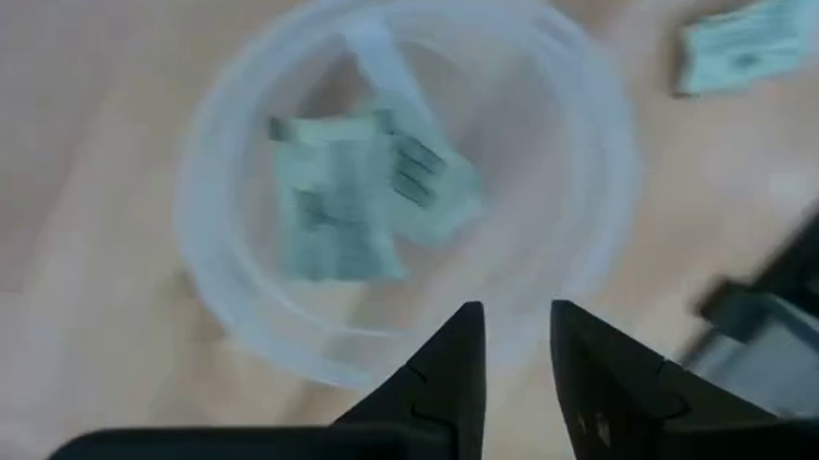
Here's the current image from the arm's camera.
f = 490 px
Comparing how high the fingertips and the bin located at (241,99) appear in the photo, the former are lower.
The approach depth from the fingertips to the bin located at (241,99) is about 1.6 inches.
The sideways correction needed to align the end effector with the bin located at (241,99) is 2.9 inches to the left.
